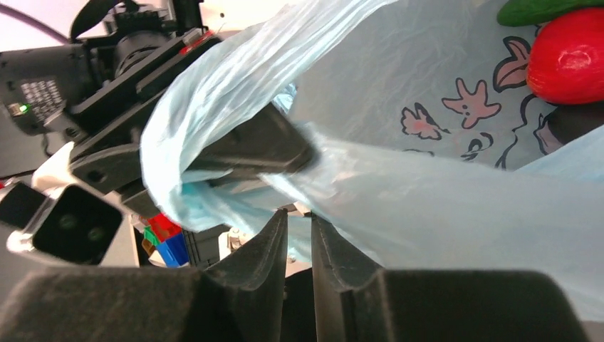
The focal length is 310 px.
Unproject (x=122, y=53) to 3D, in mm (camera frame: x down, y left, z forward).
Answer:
(-87, 129, 220)

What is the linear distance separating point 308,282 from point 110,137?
310mm

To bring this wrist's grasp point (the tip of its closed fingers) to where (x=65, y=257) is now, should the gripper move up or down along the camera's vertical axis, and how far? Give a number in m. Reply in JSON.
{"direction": "down", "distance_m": 0.028}

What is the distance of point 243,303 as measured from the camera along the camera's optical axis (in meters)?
0.047

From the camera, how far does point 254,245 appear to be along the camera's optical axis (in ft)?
0.317

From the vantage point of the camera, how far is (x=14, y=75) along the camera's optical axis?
189mm

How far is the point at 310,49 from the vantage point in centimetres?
11.3

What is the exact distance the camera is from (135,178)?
6.38 inches

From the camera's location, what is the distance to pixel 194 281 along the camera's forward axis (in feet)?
0.109

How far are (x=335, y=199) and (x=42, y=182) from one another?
16.4cm

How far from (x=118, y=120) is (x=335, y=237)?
4.91 inches

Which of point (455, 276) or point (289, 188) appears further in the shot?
point (289, 188)

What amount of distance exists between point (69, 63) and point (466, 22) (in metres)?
0.369

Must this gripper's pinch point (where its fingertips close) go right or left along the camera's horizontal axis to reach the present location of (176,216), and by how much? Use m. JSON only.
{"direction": "left", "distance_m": 0.054}

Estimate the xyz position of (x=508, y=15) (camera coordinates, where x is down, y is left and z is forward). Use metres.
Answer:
(-0.167, -0.217, 0.321)

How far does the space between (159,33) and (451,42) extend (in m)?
0.290

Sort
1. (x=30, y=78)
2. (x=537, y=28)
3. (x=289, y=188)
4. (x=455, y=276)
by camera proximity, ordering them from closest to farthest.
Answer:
(x=455, y=276) < (x=289, y=188) < (x=30, y=78) < (x=537, y=28)

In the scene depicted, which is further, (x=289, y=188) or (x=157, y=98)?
(x=157, y=98)

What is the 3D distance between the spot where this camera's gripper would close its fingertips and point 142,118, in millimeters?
91

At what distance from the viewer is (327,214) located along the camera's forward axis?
13.1 cm

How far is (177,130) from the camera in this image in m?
0.121

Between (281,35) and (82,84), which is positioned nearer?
(281,35)

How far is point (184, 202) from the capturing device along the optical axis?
14.1 cm

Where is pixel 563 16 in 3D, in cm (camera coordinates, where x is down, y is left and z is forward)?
(-14.8, -24.6, 28.8)

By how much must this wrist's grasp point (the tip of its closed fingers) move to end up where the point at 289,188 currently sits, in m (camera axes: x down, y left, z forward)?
(-0.013, 0.004, -0.017)

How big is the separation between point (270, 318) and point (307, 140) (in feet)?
0.235

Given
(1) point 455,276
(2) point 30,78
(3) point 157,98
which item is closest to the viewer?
(1) point 455,276
